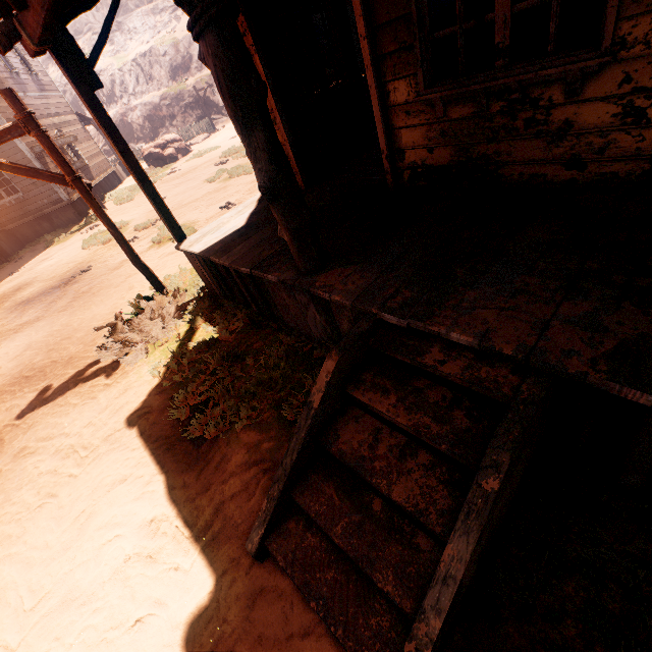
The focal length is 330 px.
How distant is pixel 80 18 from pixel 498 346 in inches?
2287

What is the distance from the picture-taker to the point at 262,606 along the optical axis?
214 centimetres

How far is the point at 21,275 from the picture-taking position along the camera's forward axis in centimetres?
1098

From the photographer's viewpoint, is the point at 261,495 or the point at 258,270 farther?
the point at 258,270

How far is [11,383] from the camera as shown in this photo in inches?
221

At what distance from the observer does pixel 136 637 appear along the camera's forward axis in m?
2.25

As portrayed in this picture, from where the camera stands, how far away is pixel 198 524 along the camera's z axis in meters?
2.68

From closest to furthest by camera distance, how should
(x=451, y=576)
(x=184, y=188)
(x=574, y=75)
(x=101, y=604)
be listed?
(x=451, y=576), (x=574, y=75), (x=101, y=604), (x=184, y=188)

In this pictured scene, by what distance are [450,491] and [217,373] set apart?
3.02 m

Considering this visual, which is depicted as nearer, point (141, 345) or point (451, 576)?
point (451, 576)

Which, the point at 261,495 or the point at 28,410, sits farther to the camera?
the point at 28,410

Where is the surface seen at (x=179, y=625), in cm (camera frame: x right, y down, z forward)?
(-99, 203, 221)

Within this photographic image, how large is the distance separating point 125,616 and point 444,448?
2572mm

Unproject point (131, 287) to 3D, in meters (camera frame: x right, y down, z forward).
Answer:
(-4.28, -0.84, 7.20)

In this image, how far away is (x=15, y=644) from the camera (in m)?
2.44

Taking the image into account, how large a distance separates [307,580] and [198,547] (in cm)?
103

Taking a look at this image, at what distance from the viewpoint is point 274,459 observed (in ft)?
9.57

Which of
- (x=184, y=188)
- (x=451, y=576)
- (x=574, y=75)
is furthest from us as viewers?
(x=184, y=188)

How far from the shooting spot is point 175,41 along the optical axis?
29.5 meters

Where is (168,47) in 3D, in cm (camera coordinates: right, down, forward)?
(-1434, -2539, 2970)

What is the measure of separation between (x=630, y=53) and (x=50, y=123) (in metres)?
21.9

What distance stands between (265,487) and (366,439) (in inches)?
43.0

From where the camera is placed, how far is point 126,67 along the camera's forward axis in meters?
30.4
